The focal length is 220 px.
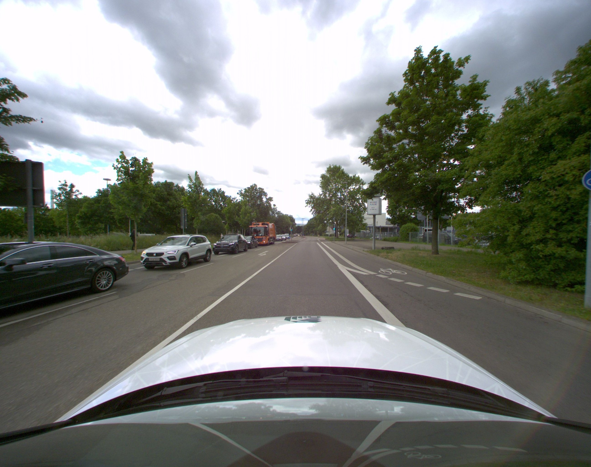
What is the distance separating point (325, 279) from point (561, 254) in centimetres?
546

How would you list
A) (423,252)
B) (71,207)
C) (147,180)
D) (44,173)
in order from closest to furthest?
(44,173), (423,252), (147,180), (71,207)

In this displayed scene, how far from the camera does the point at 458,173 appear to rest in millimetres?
9214

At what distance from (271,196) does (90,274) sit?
6589 cm

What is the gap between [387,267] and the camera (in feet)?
31.1

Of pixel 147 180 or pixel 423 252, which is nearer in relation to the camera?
pixel 423 252

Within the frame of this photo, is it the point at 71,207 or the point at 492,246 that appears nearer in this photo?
the point at 492,246

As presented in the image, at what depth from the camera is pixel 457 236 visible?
22.2 feet

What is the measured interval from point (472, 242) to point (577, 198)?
230 cm

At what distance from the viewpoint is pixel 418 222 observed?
126 ft

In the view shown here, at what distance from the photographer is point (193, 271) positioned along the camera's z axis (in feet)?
30.5

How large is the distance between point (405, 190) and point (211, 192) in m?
53.4

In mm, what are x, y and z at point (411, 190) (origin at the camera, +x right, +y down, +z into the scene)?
(5445, -1992, 10743)

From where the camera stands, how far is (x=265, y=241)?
98.0 feet

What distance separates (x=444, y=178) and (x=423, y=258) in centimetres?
360

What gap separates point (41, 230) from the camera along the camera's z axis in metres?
73.0

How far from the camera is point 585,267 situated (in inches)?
190

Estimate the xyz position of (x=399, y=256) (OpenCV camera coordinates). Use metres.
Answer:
(5.35, 1.28, 11.90)

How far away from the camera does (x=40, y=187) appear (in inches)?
347

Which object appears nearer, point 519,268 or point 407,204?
point 519,268

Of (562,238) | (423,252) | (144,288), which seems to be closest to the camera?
(562,238)

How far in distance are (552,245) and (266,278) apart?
24.1 ft

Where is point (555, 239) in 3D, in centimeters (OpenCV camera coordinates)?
(575, 16, 498)
